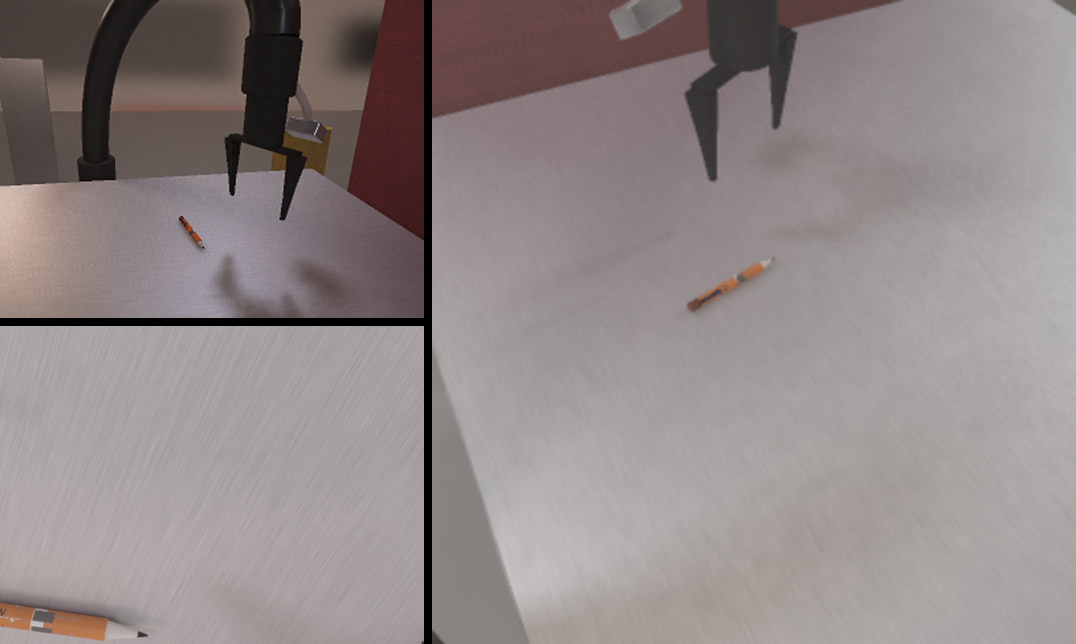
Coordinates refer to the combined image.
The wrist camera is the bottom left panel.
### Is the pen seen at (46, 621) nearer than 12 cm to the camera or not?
no

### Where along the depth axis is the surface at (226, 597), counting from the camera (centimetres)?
21.1 cm

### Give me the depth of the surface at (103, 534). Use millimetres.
196 mm

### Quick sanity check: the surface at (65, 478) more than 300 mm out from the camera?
no

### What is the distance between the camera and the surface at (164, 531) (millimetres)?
195 mm

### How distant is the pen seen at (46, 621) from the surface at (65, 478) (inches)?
2.5 in

